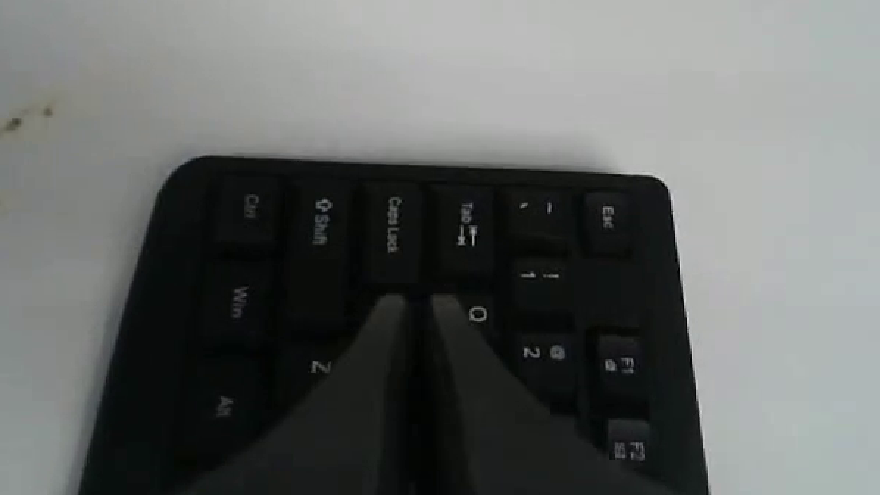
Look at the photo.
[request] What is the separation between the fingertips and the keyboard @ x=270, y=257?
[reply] 7.5cm.
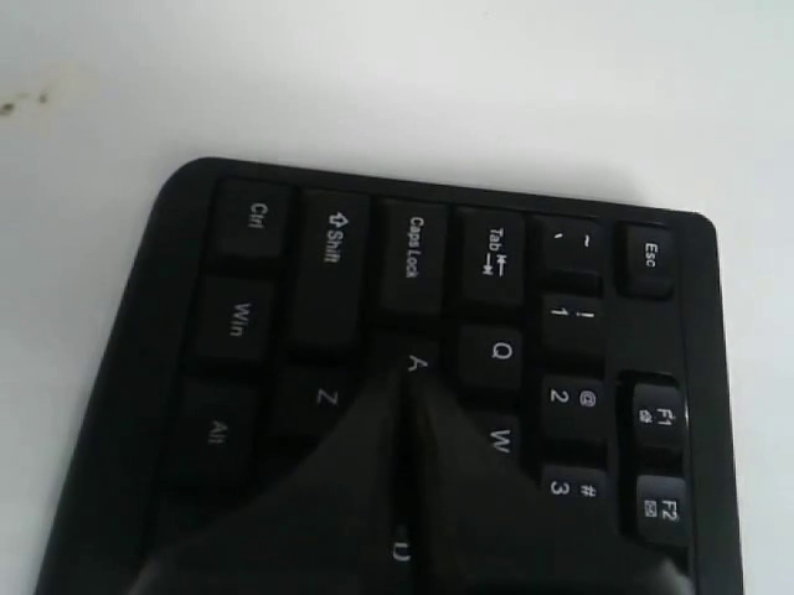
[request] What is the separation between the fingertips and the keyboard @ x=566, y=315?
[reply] 4.9cm.
